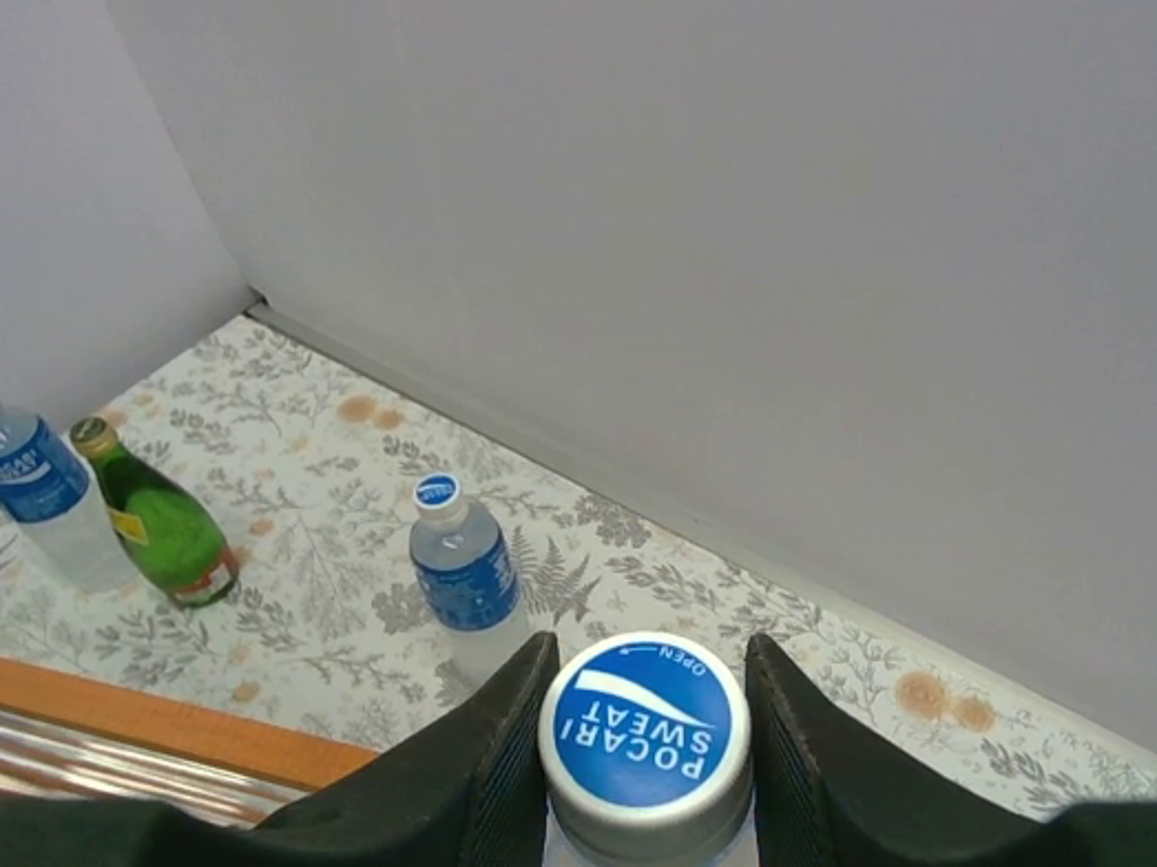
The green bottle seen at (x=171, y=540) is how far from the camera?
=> about 67.5 cm
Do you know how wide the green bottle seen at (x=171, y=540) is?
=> about 5.7 cm
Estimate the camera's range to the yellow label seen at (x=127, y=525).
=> about 65.4 cm
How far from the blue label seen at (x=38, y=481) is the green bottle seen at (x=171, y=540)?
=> about 10.5 cm
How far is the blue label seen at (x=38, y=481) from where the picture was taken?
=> about 65.7 cm
